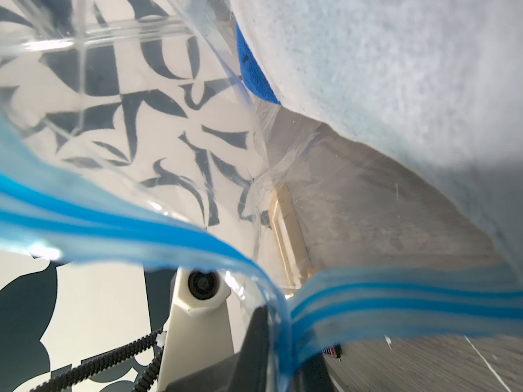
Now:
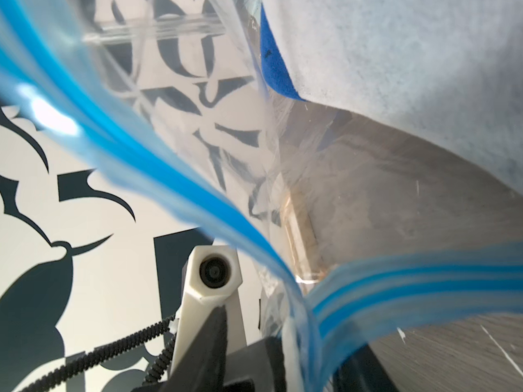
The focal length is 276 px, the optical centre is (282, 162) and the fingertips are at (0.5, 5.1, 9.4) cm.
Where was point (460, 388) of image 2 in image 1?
out of view
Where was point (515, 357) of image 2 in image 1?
[497, 368]
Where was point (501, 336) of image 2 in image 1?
[482, 346]
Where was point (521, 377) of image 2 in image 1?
[504, 390]
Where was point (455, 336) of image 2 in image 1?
[438, 343]
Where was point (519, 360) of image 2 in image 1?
[501, 372]
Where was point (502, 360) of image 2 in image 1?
[485, 370]
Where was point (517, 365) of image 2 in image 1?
[500, 377]
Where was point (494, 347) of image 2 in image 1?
[476, 357]
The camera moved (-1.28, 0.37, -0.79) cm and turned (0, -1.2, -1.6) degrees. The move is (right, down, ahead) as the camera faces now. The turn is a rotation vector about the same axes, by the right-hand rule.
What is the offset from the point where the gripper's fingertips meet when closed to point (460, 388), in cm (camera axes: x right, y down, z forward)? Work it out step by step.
Match in image 1: out of view, so can't triangulate
Depth ~ 17.3 cm
Right of the camera ~ 11.3 cm
Down from the camera ~ 13.2 cm
Offset = (right, down, depth) - fingertips = (11.3, 13.2, 17.3) - (0.5, 5.1, 9.4) = (10.8, 8.1, 7.9) cm
Between the fingers? no
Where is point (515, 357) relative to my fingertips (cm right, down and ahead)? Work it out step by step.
Match in image 1: (497, 368)
Lens distortion: small
With the camera's turn undone = (497, 368) rotated by (0, 1.2, 1.6) degrees = (500, 378)
Parallax in y = 378 - 357 = 21 px
Pixels from centre = 378 - 162 = 216 px
Depth = (focal length * move down - pixels from centre * move ahead) / parallax = (276 * 0.37 - 216 * (-0.79)) / 21 = (102.12 - (-170.64)) / 21 = 272.76 / 21 = 13.0 cm
Right of the camera ~ 11.0 cm
Down from the camera ~ 8.6 cm
Offset = (right, down, depth) - fingertips = (11.0, 8.6, 13.0) - (0.5, 5.1, 9.4) = (10.5, 3.5, 3.6) cm
Between the fingers? no
